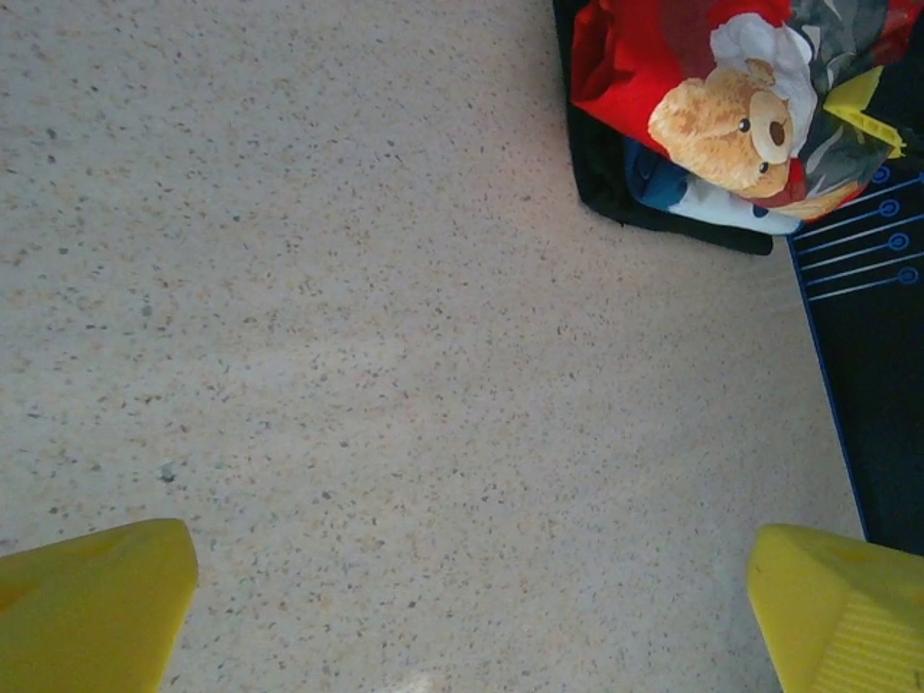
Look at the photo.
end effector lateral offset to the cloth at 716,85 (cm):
15.9 right
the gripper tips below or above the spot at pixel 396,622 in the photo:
above
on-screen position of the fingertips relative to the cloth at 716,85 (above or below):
below
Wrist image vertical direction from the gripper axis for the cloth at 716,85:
up
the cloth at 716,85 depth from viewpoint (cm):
36.4
